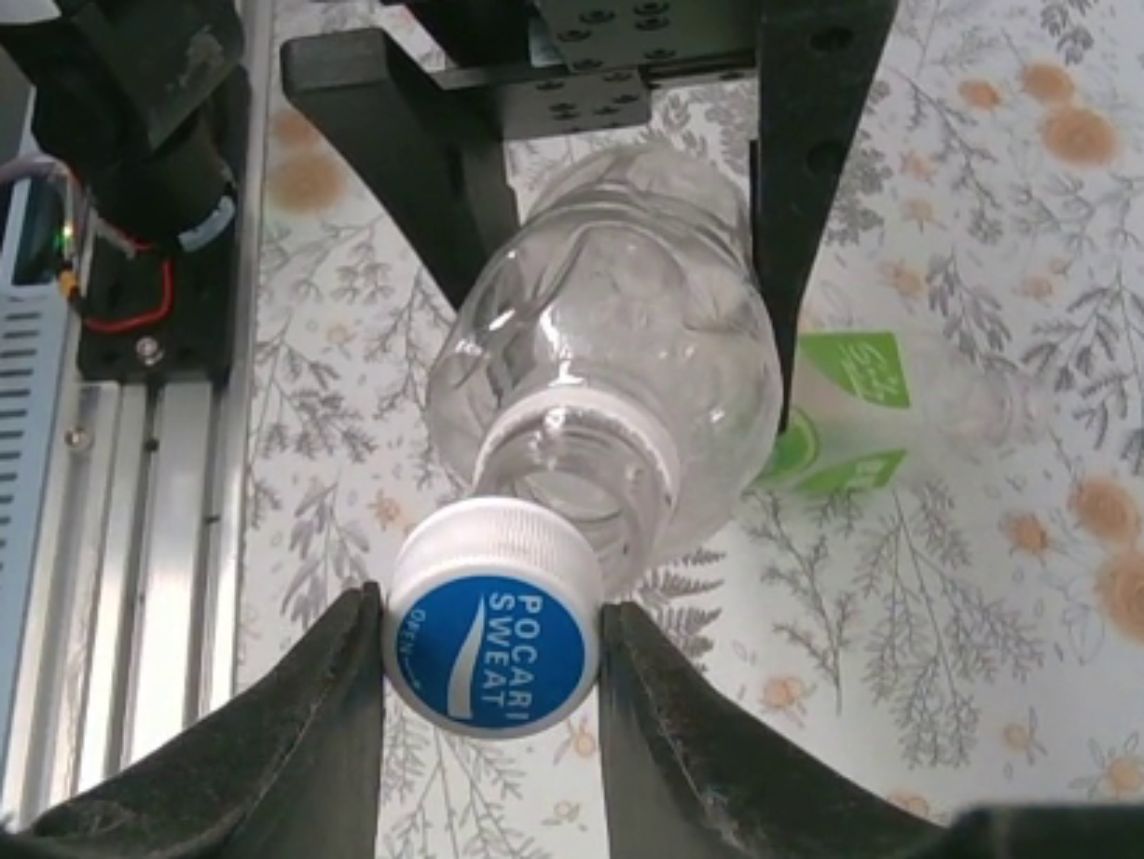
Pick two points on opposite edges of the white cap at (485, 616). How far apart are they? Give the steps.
Actual size ≈ 2.6 cm
Opposite edges: (388, 609), (597, 625)
Apparent size = sqrt((597 - 388)^2 + (625 - 609)^2) = 210 px
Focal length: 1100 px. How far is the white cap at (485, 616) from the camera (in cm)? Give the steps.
Depth = focal length * actual size / apparent size = 1100 * 2.6 / 210 = 13.6 cm
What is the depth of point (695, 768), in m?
0.09
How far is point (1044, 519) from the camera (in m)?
0.47
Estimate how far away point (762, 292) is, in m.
0.24
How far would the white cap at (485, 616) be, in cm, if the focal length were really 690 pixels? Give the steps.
Depth = focal length * actual size / apparent size = 690 * 2.6 / 210 = 8.5 cm
